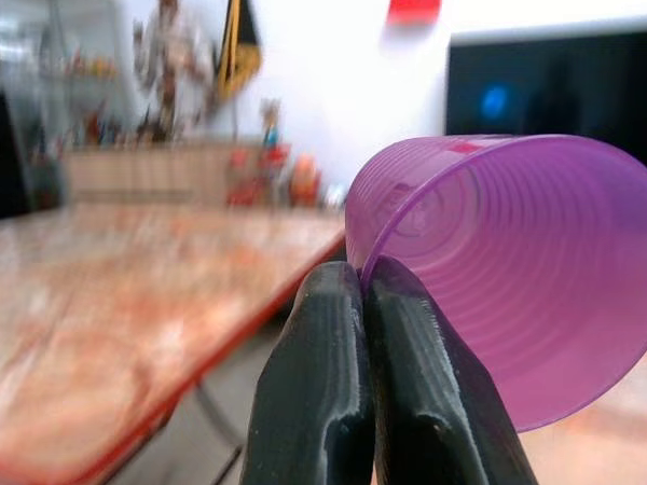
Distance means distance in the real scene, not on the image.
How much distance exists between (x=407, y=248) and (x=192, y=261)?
60.1 cm

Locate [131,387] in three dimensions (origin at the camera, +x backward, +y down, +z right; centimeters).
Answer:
(-36.7, 12.3, -16.3)

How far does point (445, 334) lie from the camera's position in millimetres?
66

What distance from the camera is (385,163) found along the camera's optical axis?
5.67 inches

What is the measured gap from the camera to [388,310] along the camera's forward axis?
7.2 cm

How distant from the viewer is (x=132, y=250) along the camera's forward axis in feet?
2.647

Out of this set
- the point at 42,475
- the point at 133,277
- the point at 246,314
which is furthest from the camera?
the point at 133,277

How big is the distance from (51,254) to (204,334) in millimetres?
507

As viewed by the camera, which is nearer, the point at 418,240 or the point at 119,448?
the point at 418,240

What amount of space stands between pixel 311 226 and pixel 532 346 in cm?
85.4

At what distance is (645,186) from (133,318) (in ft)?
1.646

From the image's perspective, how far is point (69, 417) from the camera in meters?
0.329

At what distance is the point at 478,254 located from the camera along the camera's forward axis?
161 mm

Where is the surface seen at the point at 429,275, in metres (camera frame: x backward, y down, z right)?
(-0.168, 0.013, 0.041)

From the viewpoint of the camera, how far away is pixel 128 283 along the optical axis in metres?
0.605

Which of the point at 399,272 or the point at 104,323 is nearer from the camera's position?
the point at 399,272

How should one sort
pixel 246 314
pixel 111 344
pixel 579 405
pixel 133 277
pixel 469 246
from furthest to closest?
1. pixel 133 277
2. pixel 246 314
3. pixel 111 344
4. pixel 469 246
5. pixel 579 405

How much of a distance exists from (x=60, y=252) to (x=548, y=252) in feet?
2.833

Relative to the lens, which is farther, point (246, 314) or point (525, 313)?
point (246, 314)

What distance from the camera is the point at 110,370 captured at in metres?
0.392

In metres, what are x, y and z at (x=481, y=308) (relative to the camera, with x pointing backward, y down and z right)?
(-0.149, 0.023, 0.054)

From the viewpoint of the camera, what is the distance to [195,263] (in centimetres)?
71.3

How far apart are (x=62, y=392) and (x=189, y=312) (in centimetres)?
17.0
